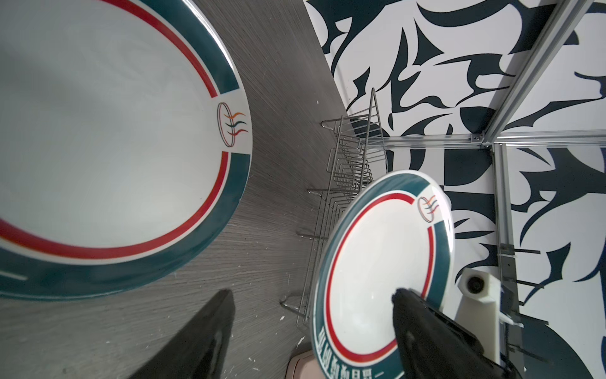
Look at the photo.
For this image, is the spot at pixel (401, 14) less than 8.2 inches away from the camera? No
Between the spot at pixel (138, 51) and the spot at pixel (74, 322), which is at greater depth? The spot at pixel (138, 51)
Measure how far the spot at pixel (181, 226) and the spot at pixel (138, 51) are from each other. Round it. Approx. 5 inches
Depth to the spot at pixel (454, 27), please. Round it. Approx. 16 inches
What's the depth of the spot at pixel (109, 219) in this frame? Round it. Approx. 6 inches
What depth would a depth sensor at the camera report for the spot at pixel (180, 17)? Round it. Approx. 6 inches
